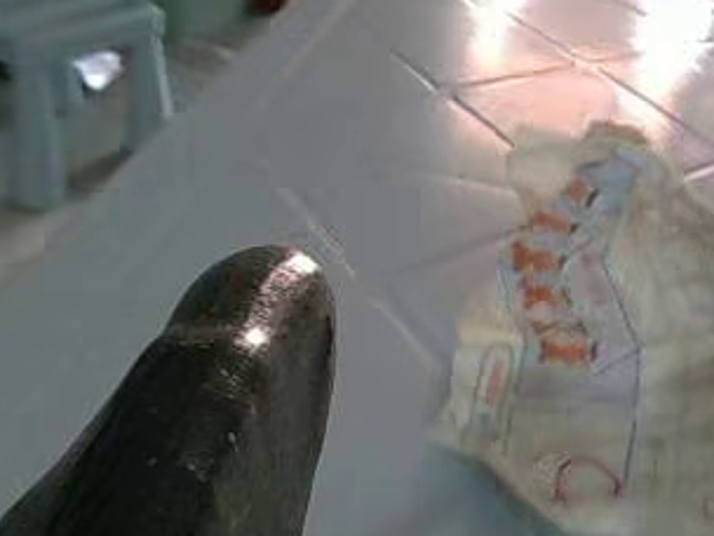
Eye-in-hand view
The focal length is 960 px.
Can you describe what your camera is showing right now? A dark, rounded finger reaches up from the bottom left over a pale, glossy tiled floor. On the right lies a wrinkled cream-coloured piece with orange markings and dark lines on it. Bright light reflects off the tiles at the top right.
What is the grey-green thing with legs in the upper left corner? It looks like a small plastic stool.
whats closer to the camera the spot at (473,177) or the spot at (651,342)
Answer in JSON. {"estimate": "spot at (651,342)"}
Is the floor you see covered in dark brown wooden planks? No, the floor is made of pale, shiny tiles.
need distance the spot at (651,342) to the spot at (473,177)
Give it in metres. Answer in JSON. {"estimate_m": 0.141}
